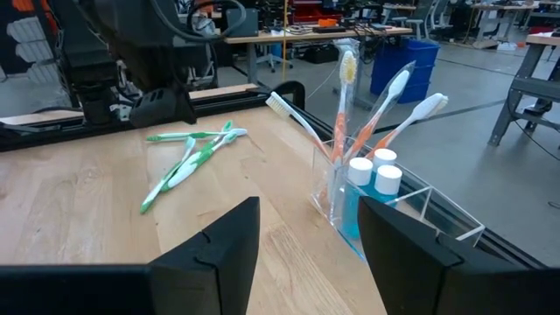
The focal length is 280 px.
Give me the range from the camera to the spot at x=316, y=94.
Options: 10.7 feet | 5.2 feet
10.7 feet
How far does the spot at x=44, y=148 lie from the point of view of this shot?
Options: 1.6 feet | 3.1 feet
1.6 feet
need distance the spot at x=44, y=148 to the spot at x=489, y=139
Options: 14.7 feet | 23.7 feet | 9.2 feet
9.2 feet
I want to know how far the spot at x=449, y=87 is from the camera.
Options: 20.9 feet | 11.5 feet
11.5 feet
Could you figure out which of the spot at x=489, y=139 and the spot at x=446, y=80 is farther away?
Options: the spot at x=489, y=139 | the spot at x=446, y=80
the spot at x=446, y=80
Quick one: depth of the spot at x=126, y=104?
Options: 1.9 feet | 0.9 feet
1.9 feet
